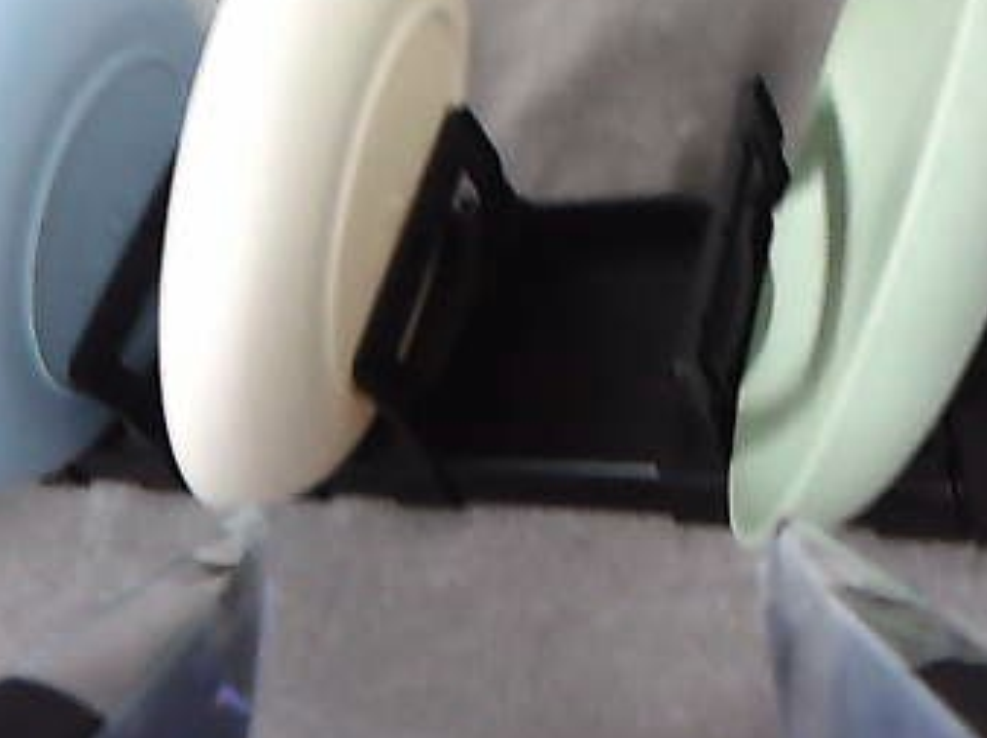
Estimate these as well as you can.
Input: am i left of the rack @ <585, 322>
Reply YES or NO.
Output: YES
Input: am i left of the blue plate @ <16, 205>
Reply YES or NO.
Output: NO
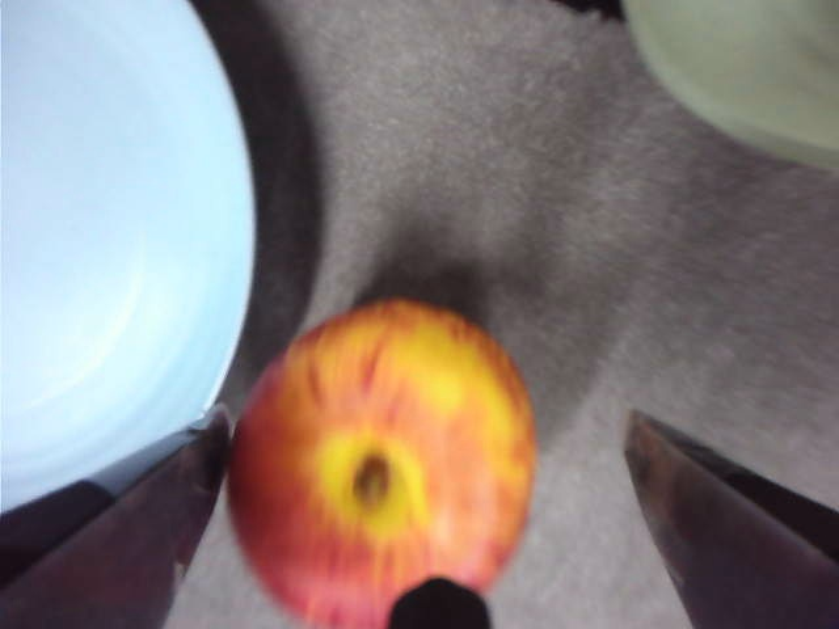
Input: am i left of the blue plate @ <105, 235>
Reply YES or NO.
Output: NO
